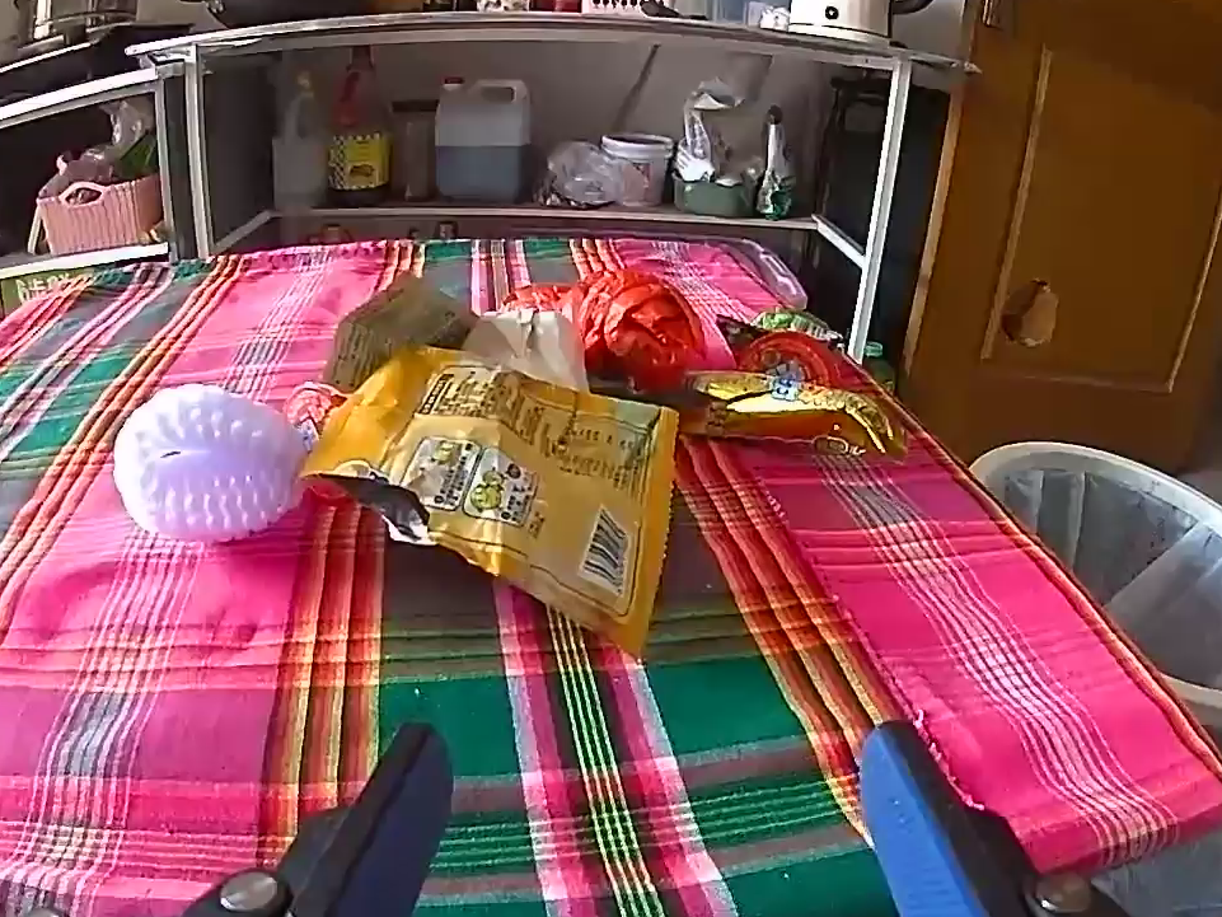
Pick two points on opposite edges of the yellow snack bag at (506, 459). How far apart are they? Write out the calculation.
Actual size ≈ 11.7 cm
Edges: (360, 387), (665, 538)
Apparent size = √((665 - 360)² + (538 - 387)²) = 340 px
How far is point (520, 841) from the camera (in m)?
0.173
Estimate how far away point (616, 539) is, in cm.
24.5
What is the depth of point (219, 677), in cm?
20.3
